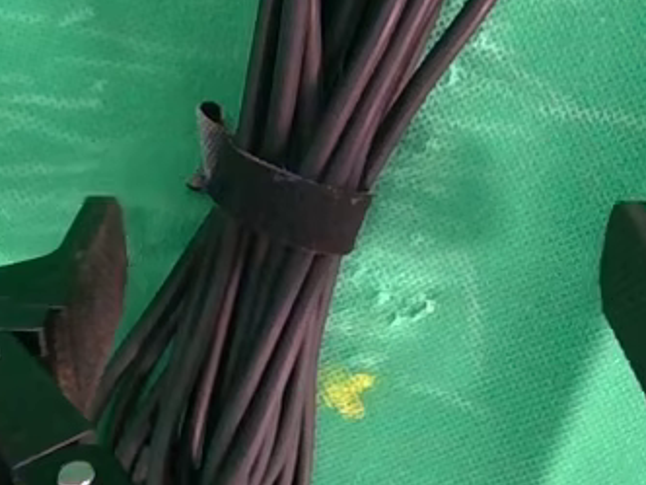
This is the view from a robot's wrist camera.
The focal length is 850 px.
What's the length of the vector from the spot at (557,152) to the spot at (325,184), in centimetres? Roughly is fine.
Approximately 5 cm
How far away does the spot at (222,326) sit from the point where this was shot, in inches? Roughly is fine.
Approximately 6 in
